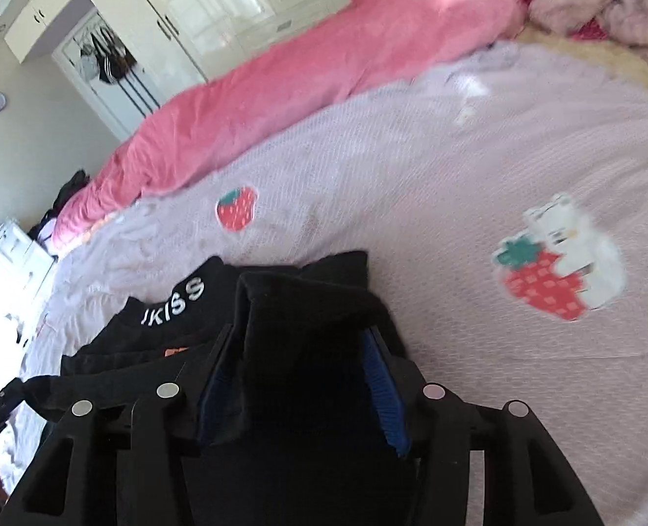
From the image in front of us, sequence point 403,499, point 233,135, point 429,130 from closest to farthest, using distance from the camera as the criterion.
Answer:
point 403,499
point 429,130
point 233,135

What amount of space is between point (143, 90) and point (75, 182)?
143.7 cm

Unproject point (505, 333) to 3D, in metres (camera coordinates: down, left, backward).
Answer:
(0.039, -0.101, -0.141)

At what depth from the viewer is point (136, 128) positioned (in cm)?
268.1

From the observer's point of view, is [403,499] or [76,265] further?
[76,265]

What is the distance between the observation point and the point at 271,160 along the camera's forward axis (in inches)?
14.37

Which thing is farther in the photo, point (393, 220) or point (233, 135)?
point (233, 135)

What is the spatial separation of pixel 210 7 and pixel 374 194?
2.569 meters

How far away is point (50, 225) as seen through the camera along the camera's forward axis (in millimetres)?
1302

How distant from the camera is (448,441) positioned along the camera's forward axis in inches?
2.27

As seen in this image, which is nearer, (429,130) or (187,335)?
(187,335)

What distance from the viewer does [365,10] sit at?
0.505 m

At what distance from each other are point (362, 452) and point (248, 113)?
0.408 meters

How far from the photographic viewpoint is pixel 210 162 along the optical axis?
0.421 m

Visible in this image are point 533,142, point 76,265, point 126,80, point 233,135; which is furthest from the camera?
point 126,80

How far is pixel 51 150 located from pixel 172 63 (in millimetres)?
1374

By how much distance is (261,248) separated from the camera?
283mm

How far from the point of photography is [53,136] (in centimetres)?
175.3

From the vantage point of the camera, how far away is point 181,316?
0.839ft

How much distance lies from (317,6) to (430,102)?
2391 mm

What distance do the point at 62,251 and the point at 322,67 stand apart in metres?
1.044

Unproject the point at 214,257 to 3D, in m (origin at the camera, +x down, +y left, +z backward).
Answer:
(-0.005, 0.106, -0.278)

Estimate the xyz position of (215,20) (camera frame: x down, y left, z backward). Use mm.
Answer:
(-1959, 823, -1712)
